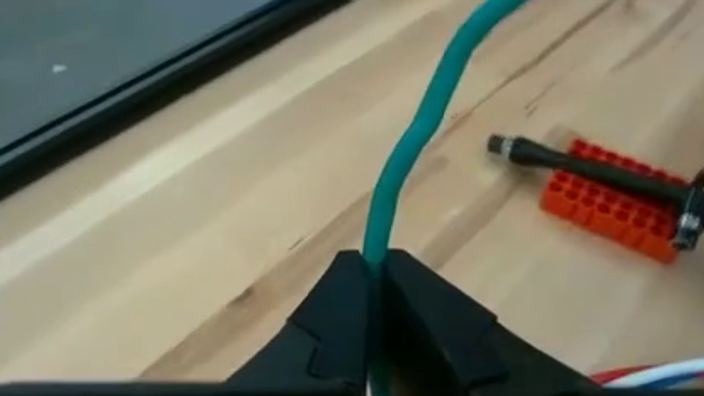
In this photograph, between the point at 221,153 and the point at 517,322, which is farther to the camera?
the point at 221,153

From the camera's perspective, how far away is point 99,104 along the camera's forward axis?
31.5 cm

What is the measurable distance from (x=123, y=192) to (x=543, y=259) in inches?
8.63

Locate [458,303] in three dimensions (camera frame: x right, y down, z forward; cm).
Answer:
(1.5, 1.5, 8.0)

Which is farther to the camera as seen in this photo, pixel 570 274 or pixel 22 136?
pixel 22 136

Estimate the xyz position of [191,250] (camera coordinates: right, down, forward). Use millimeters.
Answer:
(-80, 26, 269)

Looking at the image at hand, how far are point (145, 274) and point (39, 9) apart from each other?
2184 mm

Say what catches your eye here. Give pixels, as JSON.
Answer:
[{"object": "thin green cord", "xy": [420, 145]}]

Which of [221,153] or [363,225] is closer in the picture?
[363,225]

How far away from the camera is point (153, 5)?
1991 mm

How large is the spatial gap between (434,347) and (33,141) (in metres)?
0.299

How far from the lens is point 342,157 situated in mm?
312

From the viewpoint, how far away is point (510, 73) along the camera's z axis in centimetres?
36.2

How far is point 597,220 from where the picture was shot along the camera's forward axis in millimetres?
272

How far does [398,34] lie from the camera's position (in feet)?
1.290

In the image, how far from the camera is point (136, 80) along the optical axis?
1.077 ft

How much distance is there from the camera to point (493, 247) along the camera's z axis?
271mm

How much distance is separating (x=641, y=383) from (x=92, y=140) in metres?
0.300
